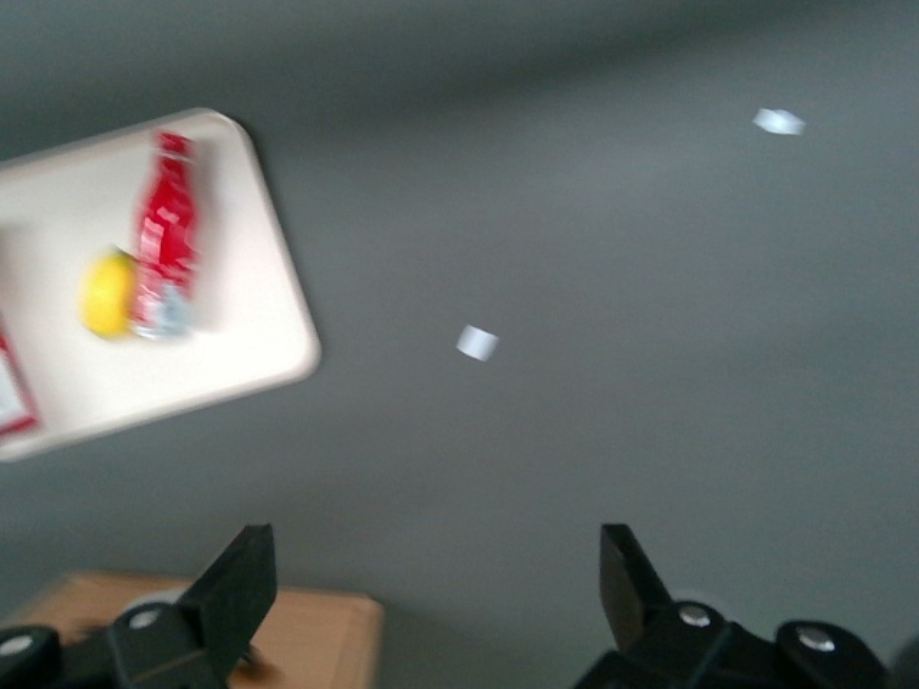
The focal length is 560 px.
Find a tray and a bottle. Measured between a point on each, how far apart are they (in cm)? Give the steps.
Tray: pixel (72, 197), depth ≈ 52.4 cm
Bottle: pixel (167, 257), depth ≈ 50.3 cm
Difference across the image ≈ 12.0 cm
Depth difference = 52.4 - 50.3 = 2.1 cm
Distance = sqrt(difference across the image^2 + depth difference^2) = sqrt(12.0^2 + 2.1^2) = 12.2 cm
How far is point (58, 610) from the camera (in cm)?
52.7
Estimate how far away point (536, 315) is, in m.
0.574
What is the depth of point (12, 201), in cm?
51.9
